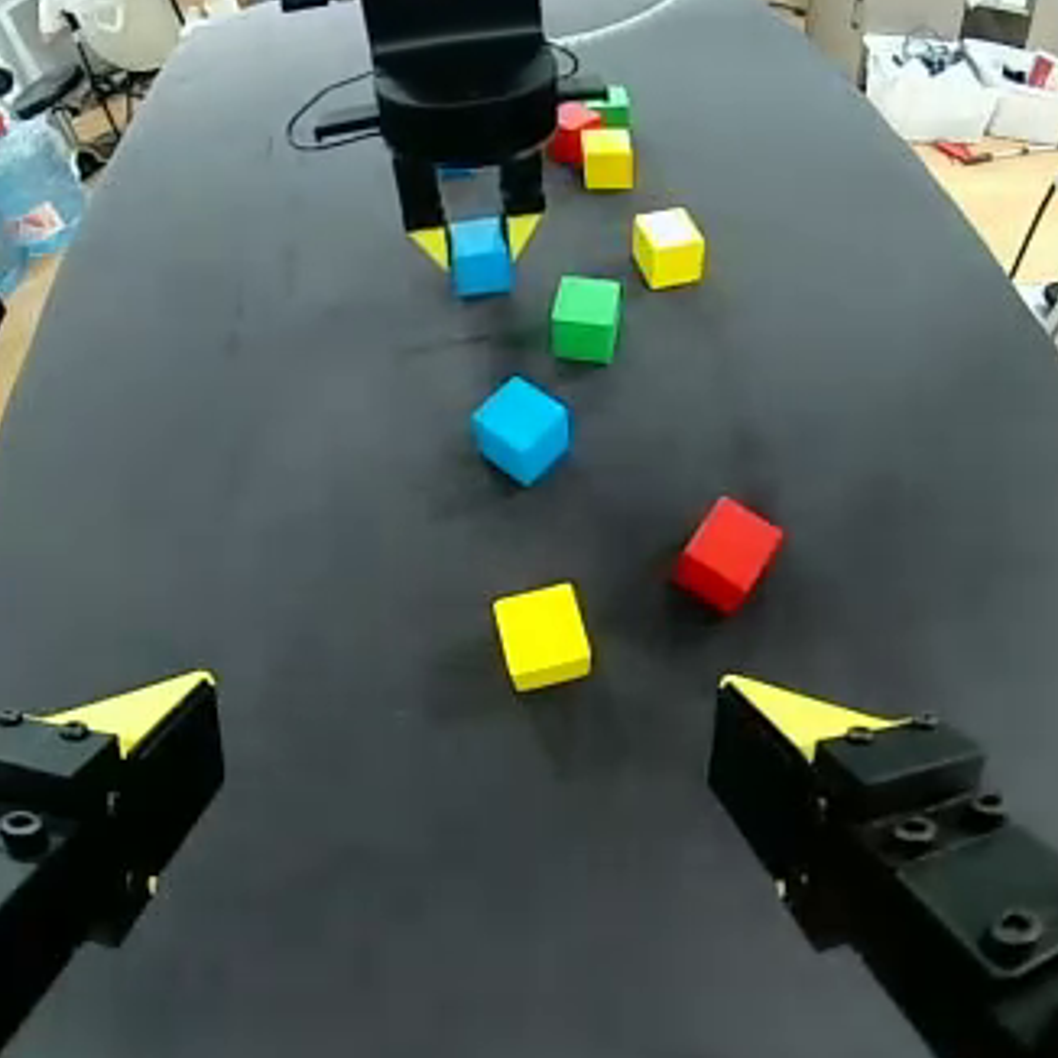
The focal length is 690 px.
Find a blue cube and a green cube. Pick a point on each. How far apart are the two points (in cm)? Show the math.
Blue cube: at (520, 423), depth: about 29.4 cm
Green cube: at (585, 306), depth: about 32.5 cm
Gap across the image: about 6.7 cm
Depth gap = 32.5 - 29.4 = 3.1 cm
Straight-line distance = sqrt(gap across the image^2 + depth gap^2) = sqrt(6.7^2 + 3.1^2) = 7.4 cm
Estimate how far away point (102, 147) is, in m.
2.140
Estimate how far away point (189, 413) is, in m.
0.367
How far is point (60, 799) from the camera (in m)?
0.065
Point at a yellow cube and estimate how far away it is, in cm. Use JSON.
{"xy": [543, 634], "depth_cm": 24.2}
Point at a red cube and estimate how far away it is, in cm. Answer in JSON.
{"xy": [738, 543], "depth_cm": 24.8}
